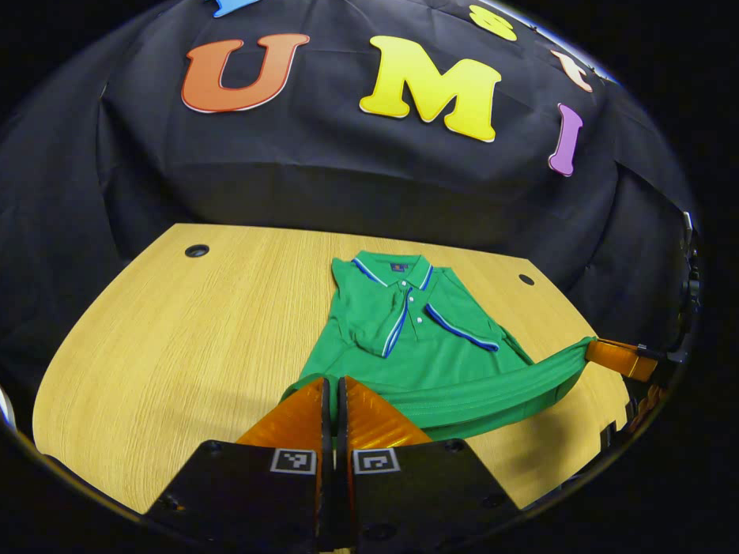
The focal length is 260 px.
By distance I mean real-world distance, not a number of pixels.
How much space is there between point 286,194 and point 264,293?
337mm

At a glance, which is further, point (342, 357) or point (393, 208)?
point (393, 208)

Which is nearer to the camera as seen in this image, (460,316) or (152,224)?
(460,316)

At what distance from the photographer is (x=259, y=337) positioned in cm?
28.2

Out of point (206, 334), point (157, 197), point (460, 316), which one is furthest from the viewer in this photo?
point (157, 197)

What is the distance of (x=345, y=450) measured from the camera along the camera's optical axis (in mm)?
75

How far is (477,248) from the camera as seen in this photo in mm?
766

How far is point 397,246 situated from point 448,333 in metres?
0.331

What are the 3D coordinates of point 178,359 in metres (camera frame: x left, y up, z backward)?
(0.217, -0.111, -0.216)

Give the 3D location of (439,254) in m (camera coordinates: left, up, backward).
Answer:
(-0.179, 0.065, -0.620)

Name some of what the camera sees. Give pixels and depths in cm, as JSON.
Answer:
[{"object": "pale wooden table", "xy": [179, 347], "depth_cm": 23.1}]

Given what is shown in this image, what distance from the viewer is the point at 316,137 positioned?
19.58 inches

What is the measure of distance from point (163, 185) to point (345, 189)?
499 mm

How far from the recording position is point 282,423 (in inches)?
3.45

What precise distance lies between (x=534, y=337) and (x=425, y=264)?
27.8cm

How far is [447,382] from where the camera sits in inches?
10.68

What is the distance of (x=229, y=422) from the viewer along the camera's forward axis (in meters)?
0.179

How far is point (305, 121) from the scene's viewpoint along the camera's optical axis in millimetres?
471
